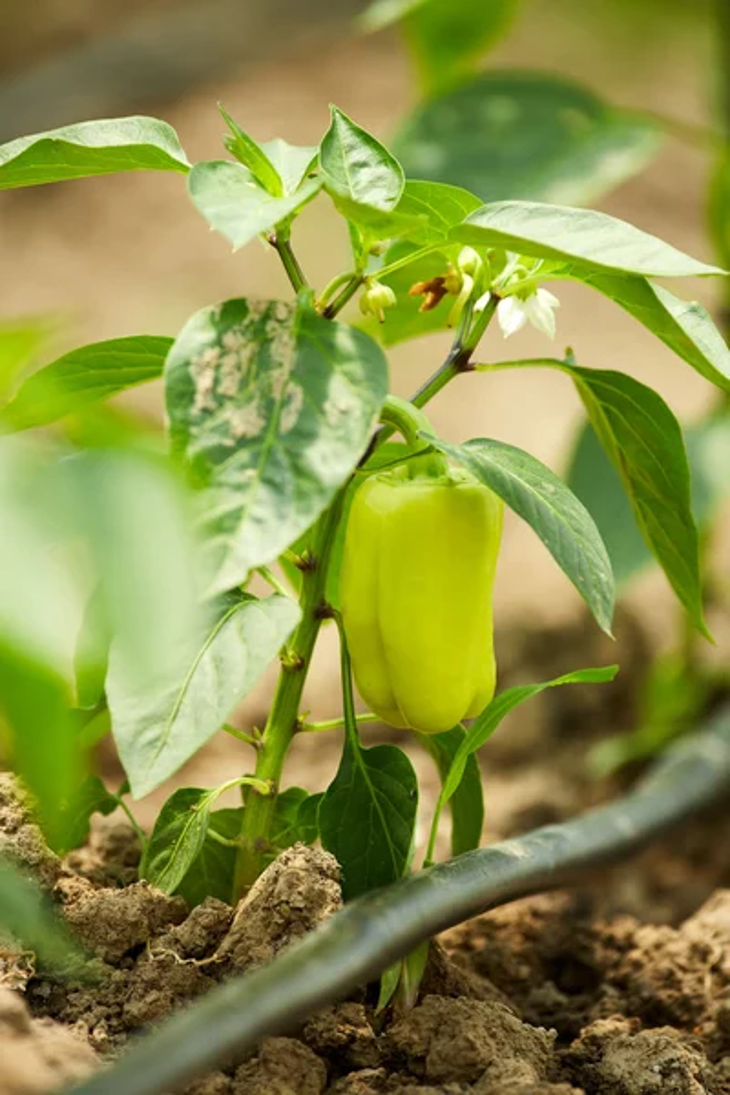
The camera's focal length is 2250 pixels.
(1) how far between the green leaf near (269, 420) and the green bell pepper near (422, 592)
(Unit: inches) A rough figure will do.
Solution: ~5 inches
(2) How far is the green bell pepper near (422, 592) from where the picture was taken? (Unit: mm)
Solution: It's about 833 millimetres away.
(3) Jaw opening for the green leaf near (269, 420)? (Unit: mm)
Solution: About 68 millimetres, judging by the image.
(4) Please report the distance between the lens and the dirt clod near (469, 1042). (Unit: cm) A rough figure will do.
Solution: Approximately 81 centimetres.
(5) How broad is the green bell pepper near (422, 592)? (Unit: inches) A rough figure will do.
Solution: It's about 2 inches across.
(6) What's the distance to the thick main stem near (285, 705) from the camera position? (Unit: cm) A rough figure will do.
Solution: Maybe 87 centimetres.
